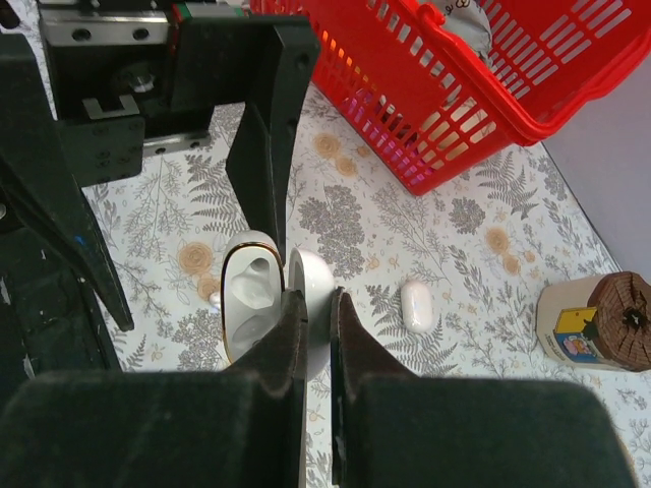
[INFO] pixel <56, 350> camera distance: 42 centimeters
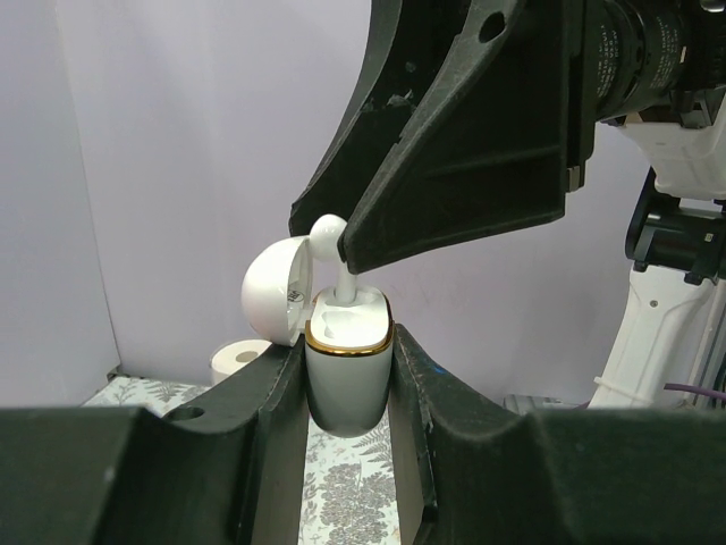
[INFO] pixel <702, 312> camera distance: 68 centimeters
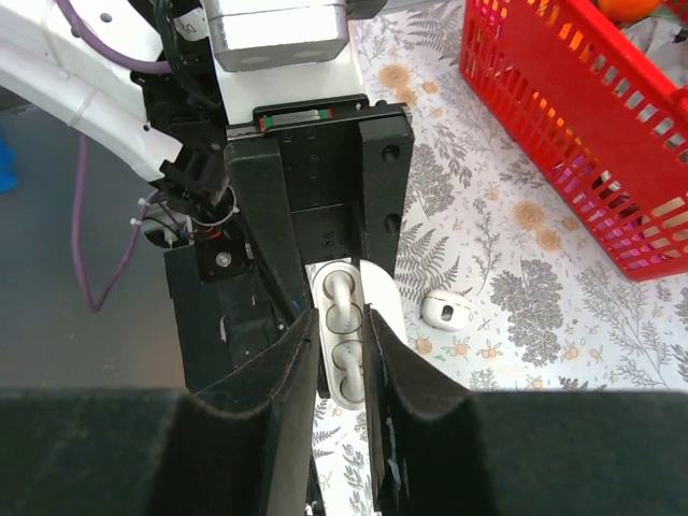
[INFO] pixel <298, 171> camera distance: 19 centimeters
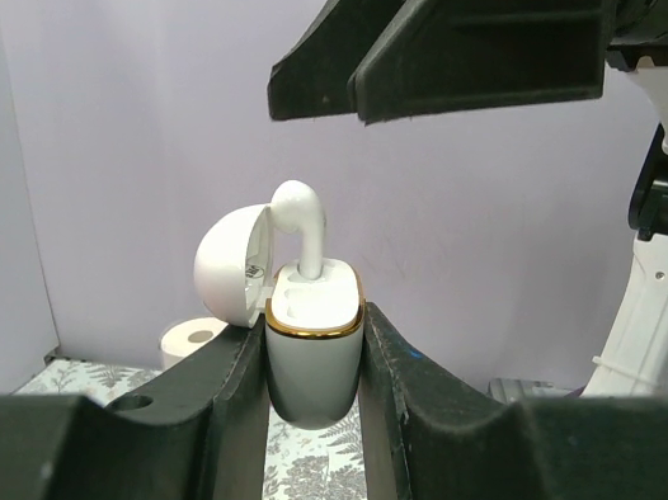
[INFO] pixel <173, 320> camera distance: 83 centimeters
